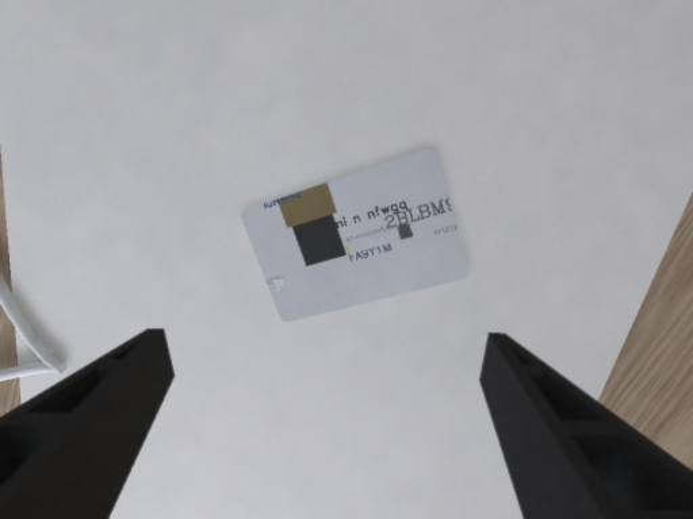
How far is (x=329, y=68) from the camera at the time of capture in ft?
0.510

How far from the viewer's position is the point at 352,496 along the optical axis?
8.28 inches

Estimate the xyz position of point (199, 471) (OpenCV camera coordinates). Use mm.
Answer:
(-81, 117, 228)

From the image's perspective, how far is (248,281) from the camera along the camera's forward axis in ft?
0.618

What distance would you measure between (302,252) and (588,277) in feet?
0.372

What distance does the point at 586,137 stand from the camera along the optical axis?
14.4cm

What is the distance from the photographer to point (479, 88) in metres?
0.147

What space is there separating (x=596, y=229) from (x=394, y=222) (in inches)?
2.92

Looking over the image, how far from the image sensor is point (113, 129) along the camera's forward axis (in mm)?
181

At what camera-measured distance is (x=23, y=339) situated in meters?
0.228

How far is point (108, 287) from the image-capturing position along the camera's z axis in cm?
20.6

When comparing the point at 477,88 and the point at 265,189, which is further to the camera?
the point at 265,189

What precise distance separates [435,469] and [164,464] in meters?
0.150

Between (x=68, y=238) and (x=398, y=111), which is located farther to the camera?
(x=68, y=238)

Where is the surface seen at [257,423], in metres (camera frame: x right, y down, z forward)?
(-0.045, 0.084, 0.210)

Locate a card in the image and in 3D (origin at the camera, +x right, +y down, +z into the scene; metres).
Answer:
(358, 238), at (0.005, -0.009, 0.171)

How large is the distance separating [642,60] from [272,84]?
0.422 feet

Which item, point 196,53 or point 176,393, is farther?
point 176,393
